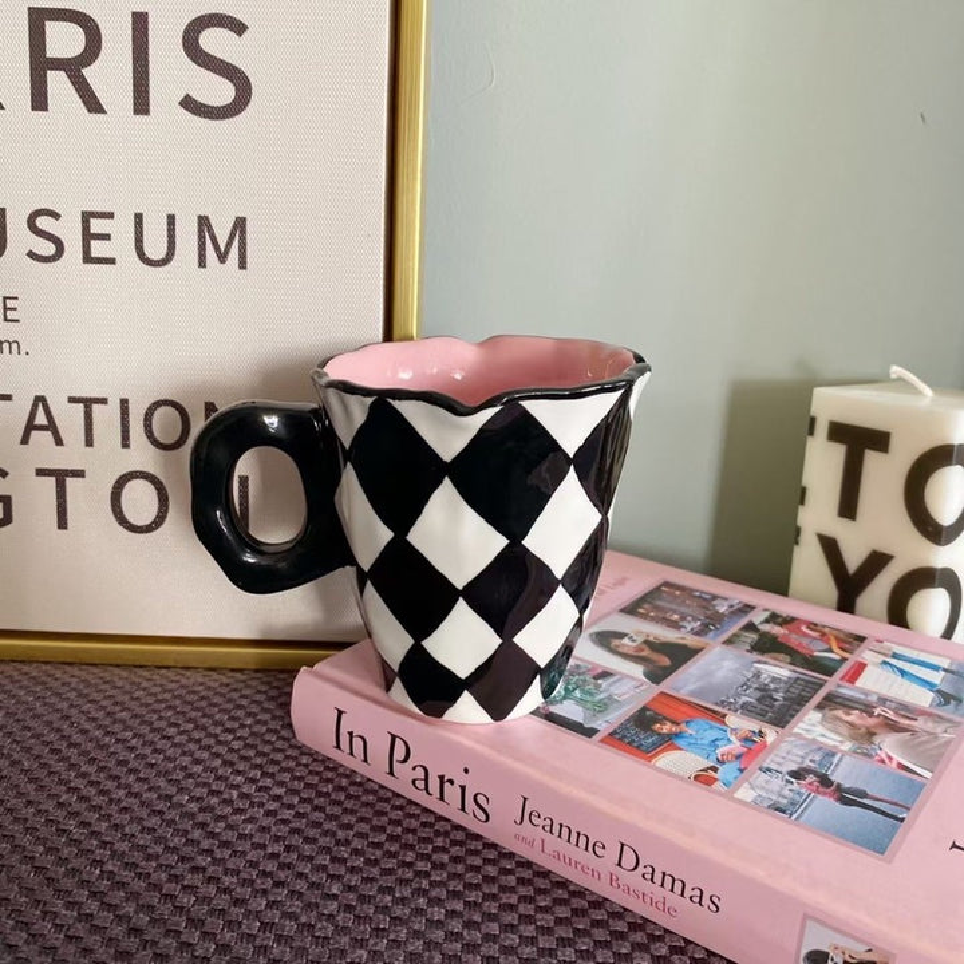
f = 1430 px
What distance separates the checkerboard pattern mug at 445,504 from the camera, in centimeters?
38 cm

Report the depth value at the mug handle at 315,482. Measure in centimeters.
42 cm

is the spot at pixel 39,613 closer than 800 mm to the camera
Yes

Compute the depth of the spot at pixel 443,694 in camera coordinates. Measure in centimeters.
40 cm

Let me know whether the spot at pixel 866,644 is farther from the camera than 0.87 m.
No

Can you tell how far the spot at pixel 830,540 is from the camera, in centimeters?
50 cm

